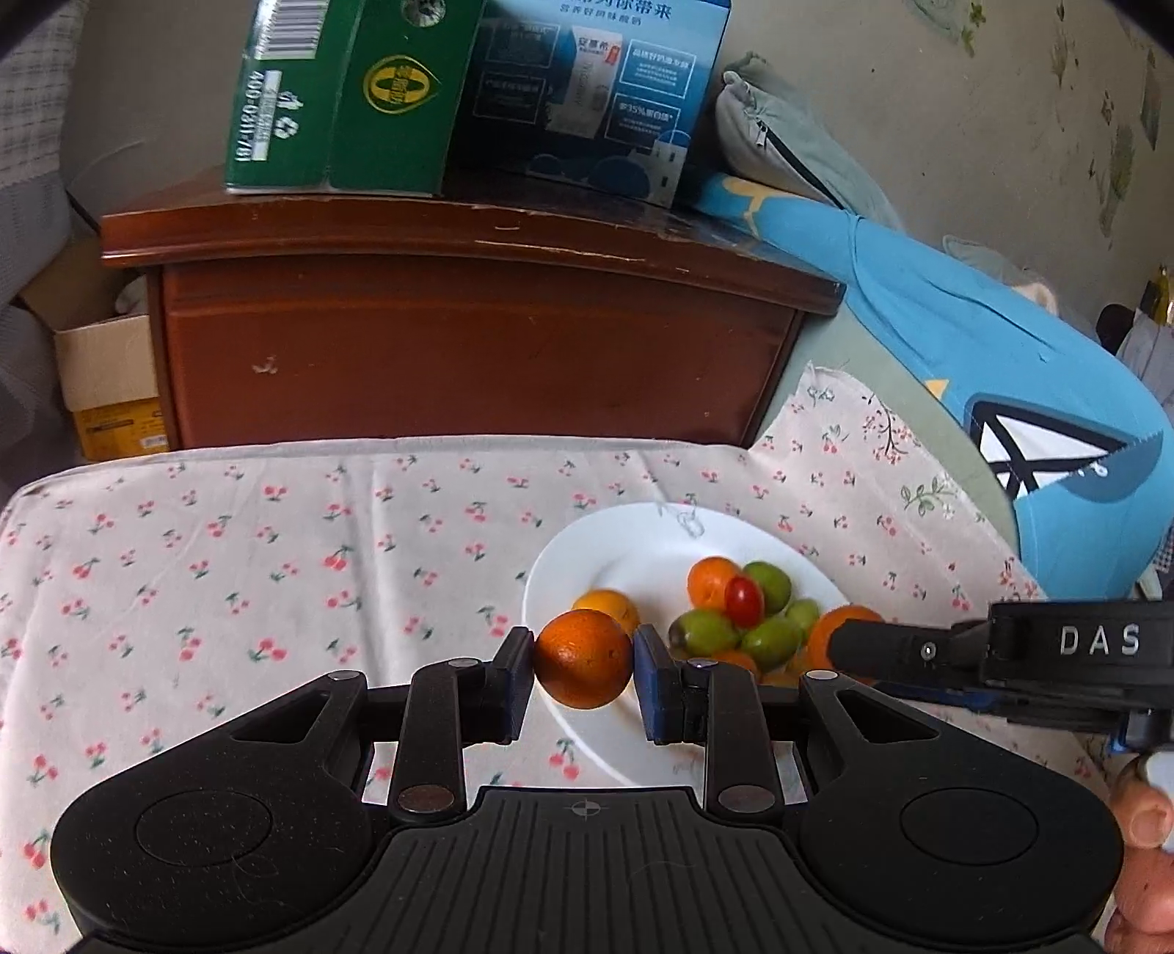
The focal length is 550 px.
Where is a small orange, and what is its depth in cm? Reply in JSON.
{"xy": [580, 650], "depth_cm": 13.8}
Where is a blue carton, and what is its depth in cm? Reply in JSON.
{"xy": [577, 91], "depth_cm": 40.8}
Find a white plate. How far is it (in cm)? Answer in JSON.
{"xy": [637, 551], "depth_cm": 31.8}
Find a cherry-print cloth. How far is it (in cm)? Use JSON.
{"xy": [173, 591], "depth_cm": 21.5}
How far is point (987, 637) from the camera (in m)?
0.096
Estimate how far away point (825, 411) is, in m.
0.393
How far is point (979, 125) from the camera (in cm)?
68.8
